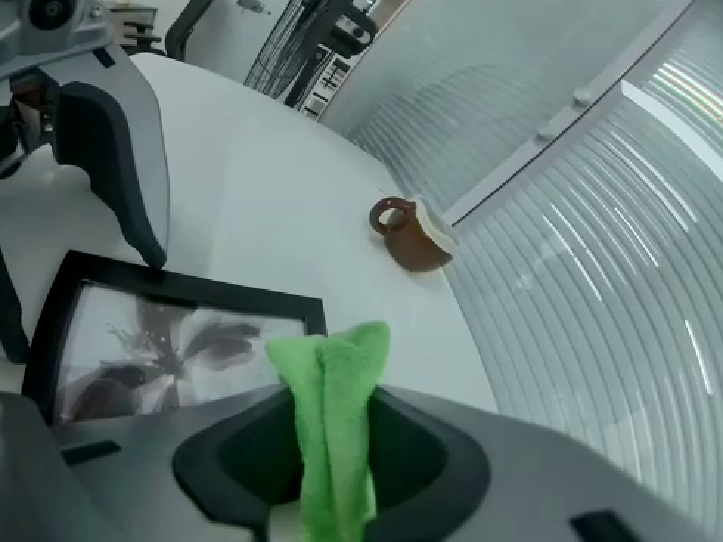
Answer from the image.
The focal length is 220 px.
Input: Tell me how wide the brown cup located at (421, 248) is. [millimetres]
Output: Roughly 69 millimetres.
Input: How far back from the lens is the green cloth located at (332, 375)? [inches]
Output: Around 3.8 inches.
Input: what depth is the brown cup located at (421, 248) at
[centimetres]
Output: Close to 25.2 centimetres.
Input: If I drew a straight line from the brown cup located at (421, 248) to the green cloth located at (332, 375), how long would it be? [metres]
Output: Roughly 0.201 metres in a straight line.
